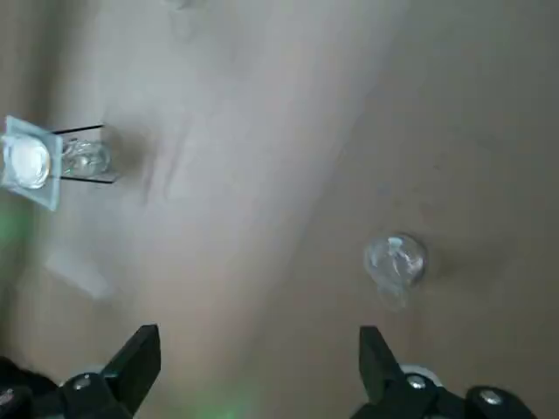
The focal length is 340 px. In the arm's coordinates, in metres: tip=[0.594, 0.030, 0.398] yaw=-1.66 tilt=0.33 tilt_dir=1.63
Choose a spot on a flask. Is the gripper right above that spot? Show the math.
Flask: pixel (394, 259)
Spot straight below the gripper: (359, 206)
Gap right in the image ≈ 0.056 m
Gap up in the image ≈ -0.081 m
Image right, in the arm's axes = (cos(yaw), sin(yaw)) = (cos(-1.66), sin(-1.66)) = (-0.089, -0.996)
Image up, in the arm's axes = (-sin(yaw), cos(yaw)) = (0.996, -0.089)
Move = gap right × image right + gap up × image up = 0.056 × (-0.089, -0.996) + (-0.081) × (0.996, -0.089) = (-0.086, -0.049) m
New position = tip + move = (0.594, 0.030) + (-0.086, -0.049) = (0.508, -0.019) m
Distance to move = √((-0.086)² + (-0.049)²) = 0.099 m
Lined up (within 0.02 m)? 0.099 ≥ 0.02, so no
